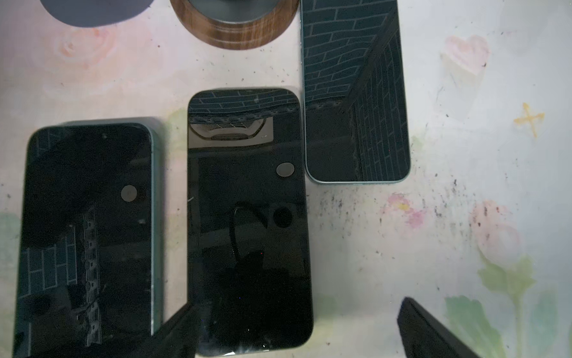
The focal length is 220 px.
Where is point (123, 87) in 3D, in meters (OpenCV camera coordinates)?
(-0.109, -0.057, 0.153)

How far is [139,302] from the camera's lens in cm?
12.5

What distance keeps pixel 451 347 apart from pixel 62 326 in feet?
0.61

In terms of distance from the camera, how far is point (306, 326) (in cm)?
12.3

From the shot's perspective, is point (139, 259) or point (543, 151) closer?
point (139, 259)

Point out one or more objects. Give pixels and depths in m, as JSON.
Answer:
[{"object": "flat phone", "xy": [249, 219], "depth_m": 0.133}]

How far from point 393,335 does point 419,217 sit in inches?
2.84

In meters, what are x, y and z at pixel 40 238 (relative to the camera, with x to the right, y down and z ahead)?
(-0.139, 0.032, 0.130)

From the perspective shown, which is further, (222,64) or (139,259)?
(222,64)

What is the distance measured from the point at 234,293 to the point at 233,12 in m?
0.17

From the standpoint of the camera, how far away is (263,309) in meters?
0.12

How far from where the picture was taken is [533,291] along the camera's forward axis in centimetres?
13.7

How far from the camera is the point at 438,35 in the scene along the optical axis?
169 mm

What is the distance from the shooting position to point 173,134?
0.15 metres

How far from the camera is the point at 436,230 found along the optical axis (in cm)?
14.2

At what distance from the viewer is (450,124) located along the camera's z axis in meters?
0.16

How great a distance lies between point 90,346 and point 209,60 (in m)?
0.18
